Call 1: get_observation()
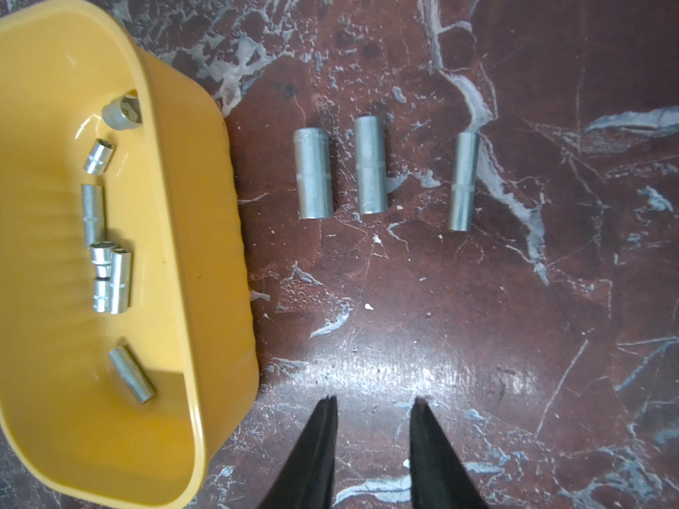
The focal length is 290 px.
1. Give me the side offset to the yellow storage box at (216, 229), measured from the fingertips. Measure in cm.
Left: 9.1cm
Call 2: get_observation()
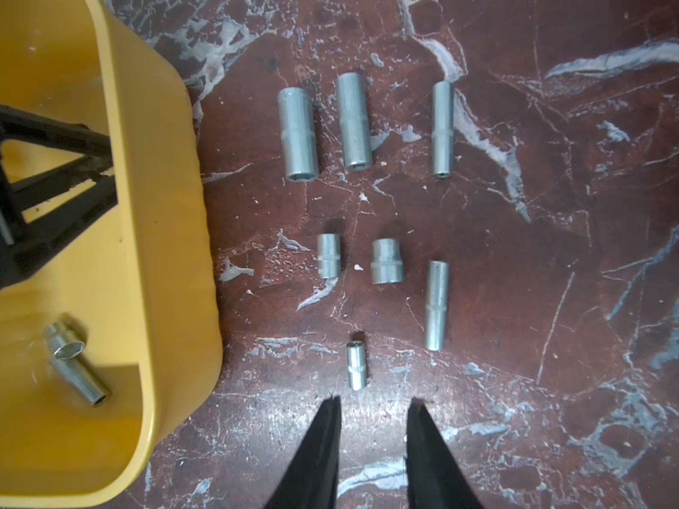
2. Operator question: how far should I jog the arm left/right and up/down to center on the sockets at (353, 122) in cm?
Left: 1.1cm, up: 7.6cm
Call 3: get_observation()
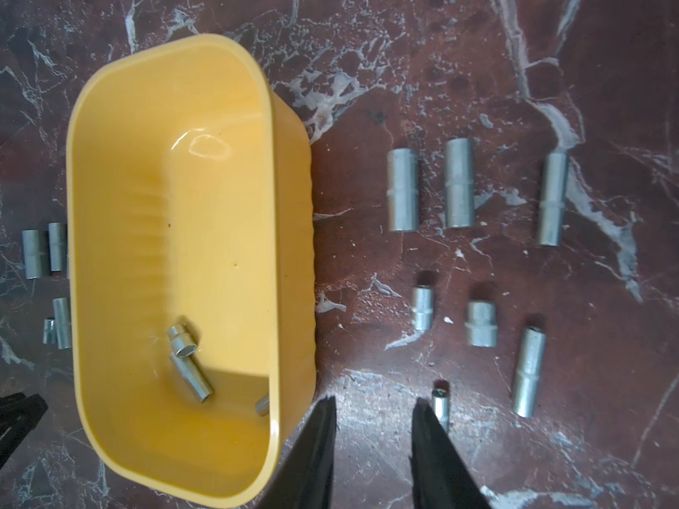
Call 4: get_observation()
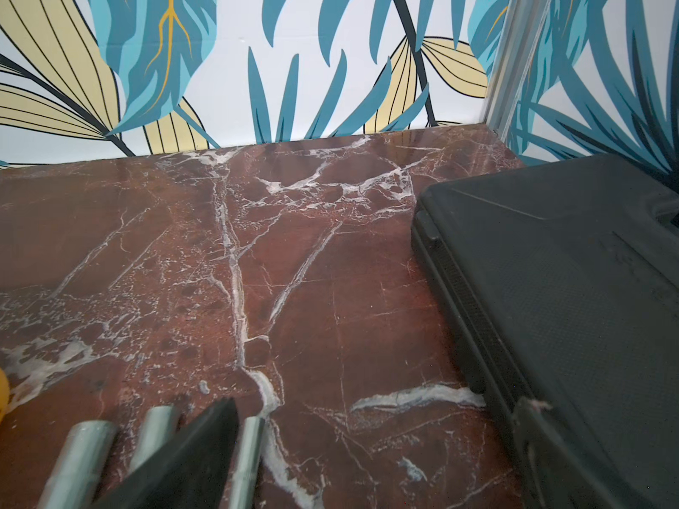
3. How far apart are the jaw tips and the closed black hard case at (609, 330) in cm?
12.8cm
